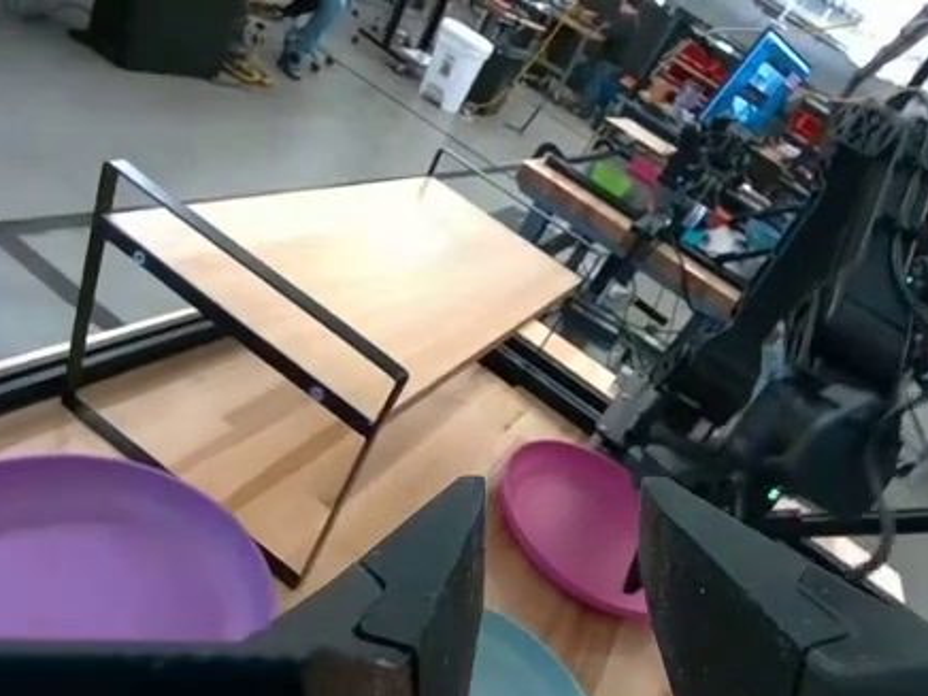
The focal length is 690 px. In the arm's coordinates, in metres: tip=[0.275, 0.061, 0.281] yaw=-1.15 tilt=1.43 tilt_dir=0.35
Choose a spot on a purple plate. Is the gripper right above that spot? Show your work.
Purple plate: at (15, 556)
Spot straight below the gripper: below the picture
Offset right in the picture ≈ -0.155 m
Offset up in the picture ≈ 0.181 m
Picture right, in the arm's axes = (cos(yaw), sin(yaw)) = (cos(-1.15), sin(-1.15)) = (0.408, -0.913)
Picture up, in the arm's axes = (-sin(yaw), cos(yaw)) = (0.913, 0.408)
Move = offset right × picture right + offset up × picture up = -0.155 × (0.408, -0.913) + 0.181 × (0.913, 0.408) = (0.102, 0.215) m
Target = tip + move = (0.275, 0.061) + (0.102, 0.215) = (0.377, 0.276) m
Distance to move = √(0.102² + 0.215²) = 0.238 m
Lined up (within 0.02 m)? 0.238 ≥ 0.02, so no
